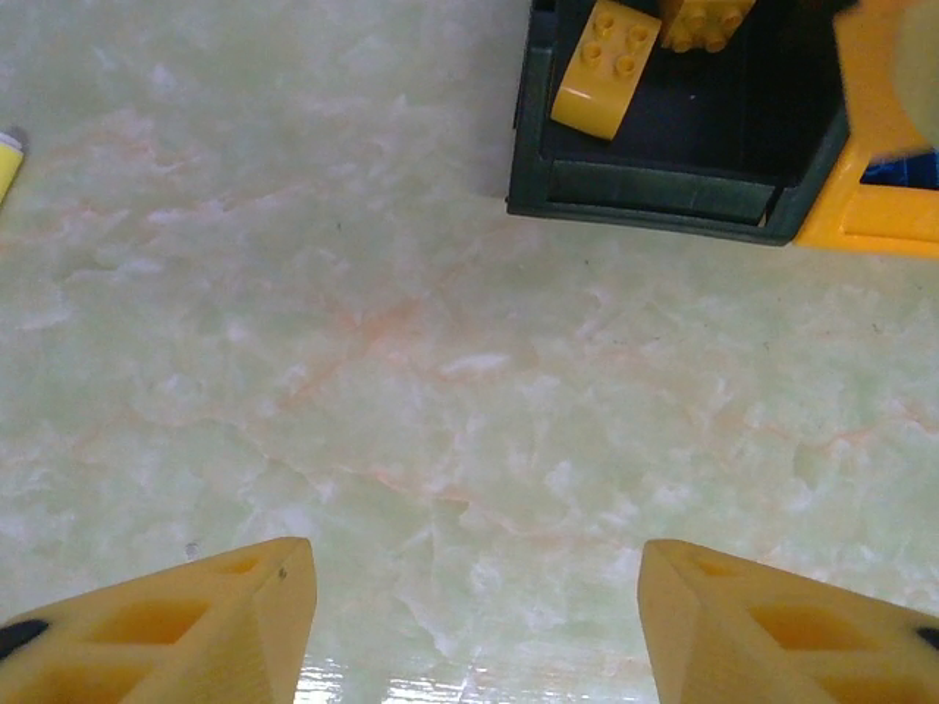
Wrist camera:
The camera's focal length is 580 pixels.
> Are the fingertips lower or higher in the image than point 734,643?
higher
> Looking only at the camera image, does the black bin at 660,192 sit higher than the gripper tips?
yes
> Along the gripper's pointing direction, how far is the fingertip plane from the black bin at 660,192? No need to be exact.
roughly 17 cm
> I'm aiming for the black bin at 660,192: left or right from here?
right
